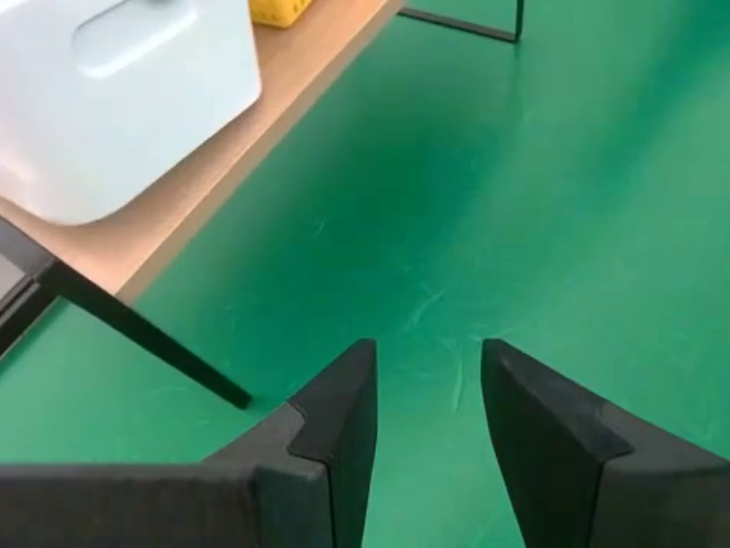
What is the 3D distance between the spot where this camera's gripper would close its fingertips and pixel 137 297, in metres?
0.166

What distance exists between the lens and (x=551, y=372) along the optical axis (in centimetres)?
8.5

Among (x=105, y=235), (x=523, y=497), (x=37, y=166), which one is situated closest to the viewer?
(x=523, y=497)

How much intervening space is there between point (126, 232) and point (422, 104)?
0.312m

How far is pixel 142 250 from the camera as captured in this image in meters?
0.223

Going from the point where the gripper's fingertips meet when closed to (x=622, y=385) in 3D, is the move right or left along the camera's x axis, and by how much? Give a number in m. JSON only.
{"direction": "right", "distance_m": 0.147}

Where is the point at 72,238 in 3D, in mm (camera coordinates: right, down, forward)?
(-138, -17, 236)

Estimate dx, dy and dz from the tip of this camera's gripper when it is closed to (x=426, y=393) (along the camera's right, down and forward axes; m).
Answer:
(0.027, 0.059, 0.216)

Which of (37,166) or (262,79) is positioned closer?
(37,166)

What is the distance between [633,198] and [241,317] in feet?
1.024

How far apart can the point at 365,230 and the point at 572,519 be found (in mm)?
344

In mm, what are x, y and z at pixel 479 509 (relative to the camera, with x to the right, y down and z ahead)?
(67, 138, 284)

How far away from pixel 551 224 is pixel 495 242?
0.045m

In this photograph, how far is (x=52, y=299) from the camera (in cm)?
43.5

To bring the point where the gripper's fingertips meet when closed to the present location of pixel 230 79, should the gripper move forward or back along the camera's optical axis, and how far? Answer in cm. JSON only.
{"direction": "forward", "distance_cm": 11.2}

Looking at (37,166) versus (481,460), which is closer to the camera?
(37,166)

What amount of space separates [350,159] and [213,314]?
0.585 ft

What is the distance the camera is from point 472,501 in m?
0.287

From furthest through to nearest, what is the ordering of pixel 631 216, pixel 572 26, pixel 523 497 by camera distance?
1. pixel 572 26
2. pixel 631 216
3. pixel 523 497

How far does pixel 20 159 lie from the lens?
17.2 centimetres

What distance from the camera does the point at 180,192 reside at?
235 mm

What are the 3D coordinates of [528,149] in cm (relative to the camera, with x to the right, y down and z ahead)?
(13.6, -10.3, 40.6)

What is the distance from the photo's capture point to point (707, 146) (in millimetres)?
370

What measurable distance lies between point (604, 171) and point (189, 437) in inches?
14.48

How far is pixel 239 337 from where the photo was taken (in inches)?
14.82

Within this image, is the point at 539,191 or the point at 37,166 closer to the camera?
the point at 37,166

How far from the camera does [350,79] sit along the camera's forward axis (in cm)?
49.5
